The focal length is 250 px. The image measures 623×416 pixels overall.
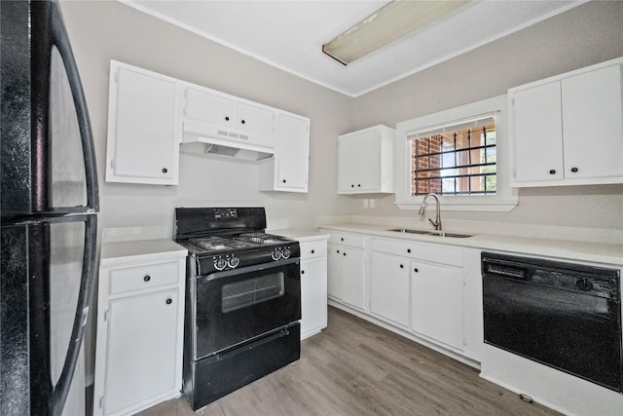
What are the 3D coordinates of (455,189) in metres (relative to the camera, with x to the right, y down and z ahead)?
(1.54, -0.20, 2.71)

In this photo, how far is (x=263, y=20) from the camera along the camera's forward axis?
221cm

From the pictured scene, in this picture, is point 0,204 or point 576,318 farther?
point 576,318

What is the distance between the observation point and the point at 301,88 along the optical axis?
316 cm

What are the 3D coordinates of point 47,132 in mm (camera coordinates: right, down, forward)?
(-446, -128, 425)

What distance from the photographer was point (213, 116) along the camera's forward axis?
2119 millimetres

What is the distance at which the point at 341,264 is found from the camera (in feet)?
9.75

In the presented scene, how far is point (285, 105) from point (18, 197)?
2.89 meters

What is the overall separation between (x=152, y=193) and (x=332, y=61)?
2.31 m

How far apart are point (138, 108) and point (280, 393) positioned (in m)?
2.22

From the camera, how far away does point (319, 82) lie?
3320mm

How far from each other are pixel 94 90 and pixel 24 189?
2.04 m

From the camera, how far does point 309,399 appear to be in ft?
5.44

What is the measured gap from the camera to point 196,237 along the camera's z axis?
221cm

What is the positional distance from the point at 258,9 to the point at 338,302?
10.1ft

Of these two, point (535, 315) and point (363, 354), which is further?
point (363, 354)

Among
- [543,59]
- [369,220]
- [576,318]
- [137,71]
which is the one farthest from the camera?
[369,220]

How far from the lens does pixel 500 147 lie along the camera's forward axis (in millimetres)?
2336

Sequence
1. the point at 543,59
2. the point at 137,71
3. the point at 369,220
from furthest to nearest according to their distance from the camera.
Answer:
1. the point at 369,220
2. the point at 543,59
3. the point at 137,71

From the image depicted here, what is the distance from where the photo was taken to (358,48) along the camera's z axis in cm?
246

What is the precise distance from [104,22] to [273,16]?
1.28 metres

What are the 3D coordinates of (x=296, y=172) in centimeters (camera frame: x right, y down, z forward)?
(-16, -38, 271)

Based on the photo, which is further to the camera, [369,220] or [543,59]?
[369,220]
